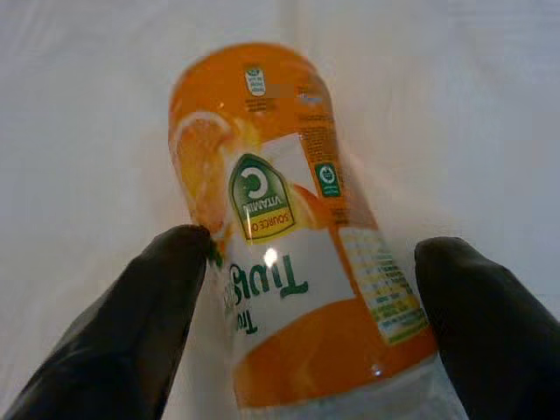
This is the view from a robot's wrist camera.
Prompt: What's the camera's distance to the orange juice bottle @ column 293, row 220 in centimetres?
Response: 8.3 cm, roughly.

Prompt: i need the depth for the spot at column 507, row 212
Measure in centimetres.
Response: Roughly 11.2 cm.

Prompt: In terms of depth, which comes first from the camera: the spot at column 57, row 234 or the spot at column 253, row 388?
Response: The spot at column 253, row 388 is the nearer one.

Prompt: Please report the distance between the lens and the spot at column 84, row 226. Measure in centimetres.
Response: The camera is 14.0 cm from the spot at column 84, row 226.

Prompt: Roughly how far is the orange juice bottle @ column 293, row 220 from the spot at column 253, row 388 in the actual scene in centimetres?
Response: roughly 3.8 cm

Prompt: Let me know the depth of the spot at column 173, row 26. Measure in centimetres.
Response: I'd say 16.6 cm.

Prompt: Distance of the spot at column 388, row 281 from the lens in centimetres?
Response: The spot at column 388, row 281 sits about 8.0 cm away.

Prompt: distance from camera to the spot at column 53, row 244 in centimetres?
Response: Maybe 14.0 cm.

